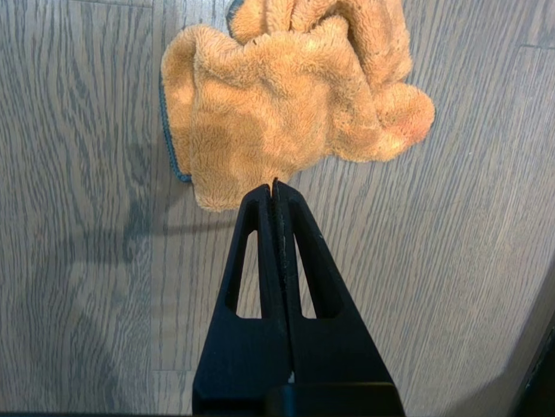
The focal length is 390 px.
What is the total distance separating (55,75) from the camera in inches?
9.49

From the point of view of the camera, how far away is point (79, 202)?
27.4cm

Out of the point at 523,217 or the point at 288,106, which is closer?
the point at 288,106

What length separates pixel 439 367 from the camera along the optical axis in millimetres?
383

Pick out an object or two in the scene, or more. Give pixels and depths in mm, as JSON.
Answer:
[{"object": "cloth", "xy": [287, 103], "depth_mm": 235}]

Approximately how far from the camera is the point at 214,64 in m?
0.212

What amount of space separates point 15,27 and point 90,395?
31.3cm

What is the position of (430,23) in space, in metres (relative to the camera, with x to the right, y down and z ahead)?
(0.101, -0.124, 0.266)

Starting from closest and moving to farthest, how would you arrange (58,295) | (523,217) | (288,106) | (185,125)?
(288,106) → (185,125) → (58,295) → (523,217)

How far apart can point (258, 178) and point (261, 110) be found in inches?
1.78

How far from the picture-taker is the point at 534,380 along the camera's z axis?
0.401 meters

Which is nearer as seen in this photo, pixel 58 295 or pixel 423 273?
pixel 58 295

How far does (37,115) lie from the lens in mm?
247

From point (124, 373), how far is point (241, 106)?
26.4 cm

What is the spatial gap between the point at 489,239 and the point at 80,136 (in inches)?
13.21

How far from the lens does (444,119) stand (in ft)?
0.962

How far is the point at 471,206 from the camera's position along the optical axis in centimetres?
32.2

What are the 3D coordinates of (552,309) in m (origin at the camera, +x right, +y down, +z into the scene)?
(0.252, 0.093, 0.375)
